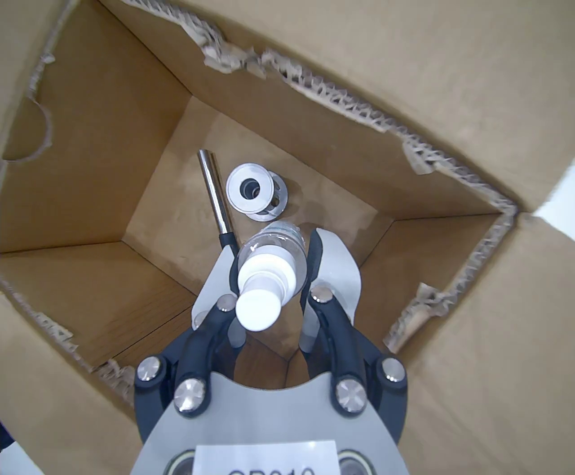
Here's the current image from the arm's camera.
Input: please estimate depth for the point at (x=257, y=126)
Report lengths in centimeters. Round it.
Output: 23 centimeters from the camera.
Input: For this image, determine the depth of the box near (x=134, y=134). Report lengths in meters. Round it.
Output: Around 0.23 meters.
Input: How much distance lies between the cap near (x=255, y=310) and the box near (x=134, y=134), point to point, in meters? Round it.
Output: Estimated: 0.26 meters.
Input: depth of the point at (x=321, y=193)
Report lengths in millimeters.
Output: 261 millimeters or so.
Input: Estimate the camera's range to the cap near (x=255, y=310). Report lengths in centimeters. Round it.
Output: Roughly 8 centimeters from the viewpoint.
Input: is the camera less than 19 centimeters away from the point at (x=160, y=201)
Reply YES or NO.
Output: NO
